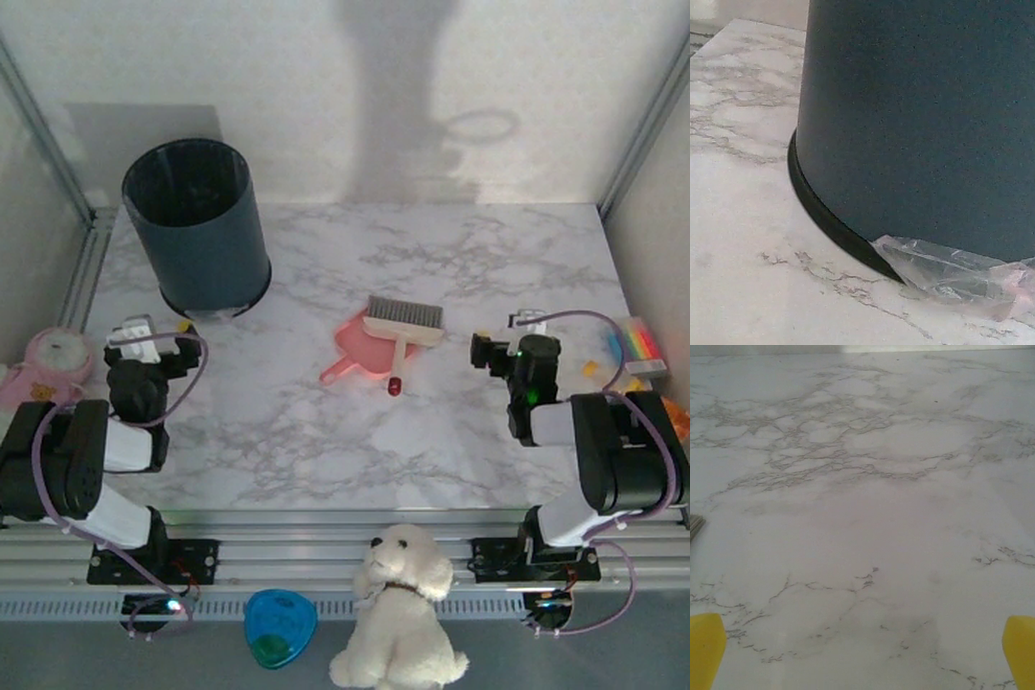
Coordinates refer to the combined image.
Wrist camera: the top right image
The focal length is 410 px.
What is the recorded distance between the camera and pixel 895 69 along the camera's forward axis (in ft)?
0.56

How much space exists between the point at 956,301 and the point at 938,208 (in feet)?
0.17

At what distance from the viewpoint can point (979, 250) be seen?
21.1cm

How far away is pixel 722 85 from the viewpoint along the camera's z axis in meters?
0.36

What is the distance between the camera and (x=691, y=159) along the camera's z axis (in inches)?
11.07

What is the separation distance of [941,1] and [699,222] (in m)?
0.18

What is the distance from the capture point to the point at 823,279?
226 millimetres

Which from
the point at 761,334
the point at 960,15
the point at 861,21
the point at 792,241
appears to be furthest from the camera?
the point at 792,241

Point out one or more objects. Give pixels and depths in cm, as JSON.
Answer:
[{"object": "bin", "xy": [991, 65], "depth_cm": 14.9}]

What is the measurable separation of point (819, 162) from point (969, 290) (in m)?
0.11

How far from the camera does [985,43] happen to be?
0.14 meters

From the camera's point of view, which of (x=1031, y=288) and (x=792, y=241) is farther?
(x=792, y=241)

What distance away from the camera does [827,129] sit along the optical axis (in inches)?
8.70

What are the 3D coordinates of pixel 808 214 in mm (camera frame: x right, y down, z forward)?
(-34, 27, 259)

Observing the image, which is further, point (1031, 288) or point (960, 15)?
point (1031, 288)

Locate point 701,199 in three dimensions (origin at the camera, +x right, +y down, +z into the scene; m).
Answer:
(-0.102, 0.017, 0.255)

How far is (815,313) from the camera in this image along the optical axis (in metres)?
0.21

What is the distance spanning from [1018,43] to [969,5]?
2.1 centimetres
